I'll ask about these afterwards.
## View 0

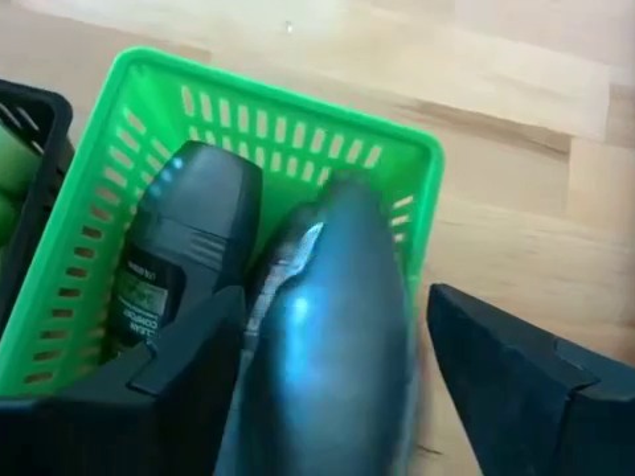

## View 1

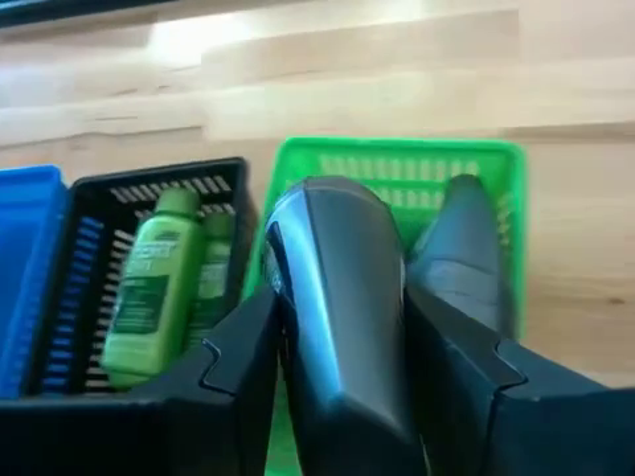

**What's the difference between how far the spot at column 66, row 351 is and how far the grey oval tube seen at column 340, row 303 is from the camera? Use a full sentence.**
The difference in camera distance, the spot at column 66, row 351 minus the grey oval tube seen at column 340, row 303, is 15.0 cm.

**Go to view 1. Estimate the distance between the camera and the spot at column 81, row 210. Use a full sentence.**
The camera sees the spot at column 81, row 210 at a depth of 24.0 cm.

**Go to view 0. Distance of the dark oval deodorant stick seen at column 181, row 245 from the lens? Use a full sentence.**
The distance from the camera to the dark oval deodorant stick seen at column 181, row 245 is 14.3 cm.

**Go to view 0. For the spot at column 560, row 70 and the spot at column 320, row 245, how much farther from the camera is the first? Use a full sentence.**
Depth-wise, the spot at column 560, row 70 exceeds the spot at column 320, row 245 by 10.0 cm.

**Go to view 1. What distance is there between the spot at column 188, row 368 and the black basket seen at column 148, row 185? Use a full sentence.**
From the spot at column 188, row 368 to the black basket seen at column 148, row 185 it is 19.9 cm.

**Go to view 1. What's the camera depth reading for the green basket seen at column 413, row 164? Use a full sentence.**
The range from the camera to the green basket seen at column 413, row 164 is 20.7 cm.

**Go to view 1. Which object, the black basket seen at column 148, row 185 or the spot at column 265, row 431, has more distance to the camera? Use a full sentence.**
Between the black basket seen at column 148, row 185 and the spot at column 265, row 431, the greater distance from the camera belongs to the black basket seen at column 148, row 185.

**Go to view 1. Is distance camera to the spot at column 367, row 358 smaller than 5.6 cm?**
No

